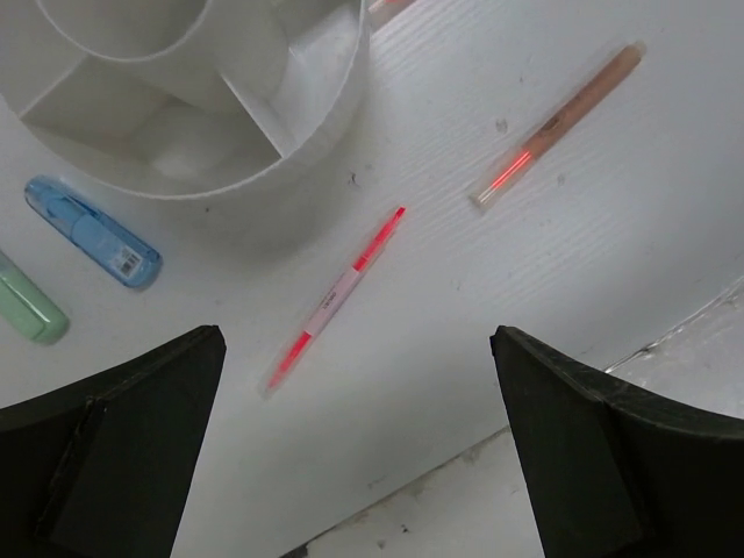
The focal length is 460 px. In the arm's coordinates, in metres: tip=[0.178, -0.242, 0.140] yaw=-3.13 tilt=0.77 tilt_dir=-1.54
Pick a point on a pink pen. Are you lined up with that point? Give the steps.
Pink pen: at (350, 279)
Going straight down, the gripper lands at: (370, 286)
Offset right in the picture ≈ -0.012 m
Offset up in the picture ≈ 0.005 m
Picture right, in the arm's axes = (cos(yaw), sin(yaw)) = (cos(-3.13), sin(-3.13)) = (-1.000, -0.012)
Picture up, in the arm's axes = (-sin(yaw), cos(yaw)) = (0.012, -1.000)
Move = offset right × picture right + offset up × picture up = -0.012 × (-1.000, -0.012) + 0.005 × (0.012, -1.000) = (0.012, -0.005) m
New position = tip + move = (0.178, -0.242) + (0.012, -0.005) = (0.190, -0.247) m
Length of the move = √(0.012² + (-0.005)²) = 0.013 m
Lined up (within 0.02 m)? 0.013 < 0.02, so yes
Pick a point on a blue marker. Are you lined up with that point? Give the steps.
Blue marker: at (114, 249)
Going straight down, the gripper lands at: (370, 286)
Offset right in the picture ≈ -0.147 m
Offset up in the picture ≈ 0.026 m
Picture right, in the arm's axes = (cos(yaw), sin(yaw)) = (cos(-3.13), sin(-3.13)) = (-1.000, -0.012)
Picture up, in the arm's axes = (-sin(yaw), cos(yaw)) = (0.012, -1.000)
Move = offset right × picture right + offset up × picture up = -0.147 × (-1.000, -0.012) + 0.026 × (0.012, -1.000) = (0.147, -0.024) m
New position = tip + move = (0.178, -0.242) + (0.147, -0.024) = (0.325, -0.266) m
Length of the move = √(0.147² + (-0.024)²) = 0.149 m
Lined up (within 0.02 m)? 0.149 ≥ 0.02, so no
